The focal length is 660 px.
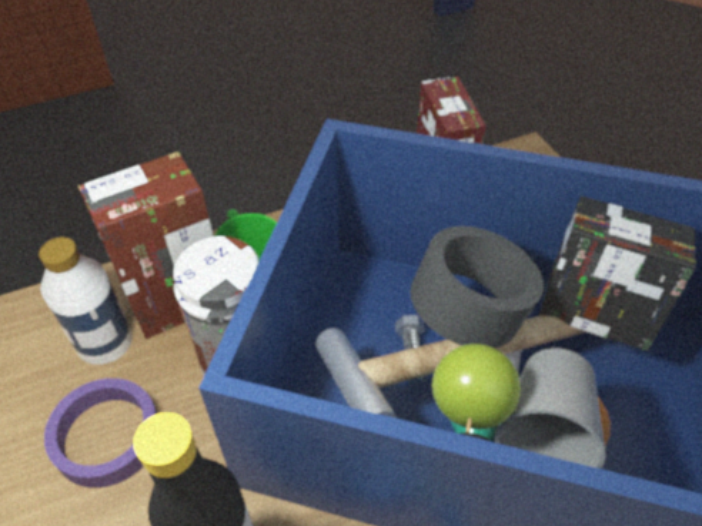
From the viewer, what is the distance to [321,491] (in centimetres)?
52.0

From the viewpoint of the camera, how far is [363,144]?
0.623m

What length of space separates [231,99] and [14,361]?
1.701 m

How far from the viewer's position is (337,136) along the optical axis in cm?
62.3

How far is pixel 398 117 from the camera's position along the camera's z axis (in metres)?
2.156

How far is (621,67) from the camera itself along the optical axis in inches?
91.74

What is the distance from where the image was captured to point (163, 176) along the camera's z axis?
0.585 meters

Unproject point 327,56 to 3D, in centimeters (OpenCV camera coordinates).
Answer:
(-8.5, -73.6, 238.8)

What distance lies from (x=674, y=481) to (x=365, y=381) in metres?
0.286

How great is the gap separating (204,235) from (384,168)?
18.1 cm

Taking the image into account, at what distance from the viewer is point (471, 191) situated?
0.630 metres

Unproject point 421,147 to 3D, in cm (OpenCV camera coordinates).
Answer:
(6.4, -10.5, 60.7)

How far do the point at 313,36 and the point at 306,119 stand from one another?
19.29 inches

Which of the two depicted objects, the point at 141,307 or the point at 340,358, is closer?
the point at 340,358

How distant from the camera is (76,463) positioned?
558 mm

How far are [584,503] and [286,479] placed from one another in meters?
0.227

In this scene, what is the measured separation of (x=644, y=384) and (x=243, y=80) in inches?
76.10

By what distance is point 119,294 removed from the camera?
708mm

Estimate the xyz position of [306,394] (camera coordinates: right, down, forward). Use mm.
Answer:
(-43, 125, 625)
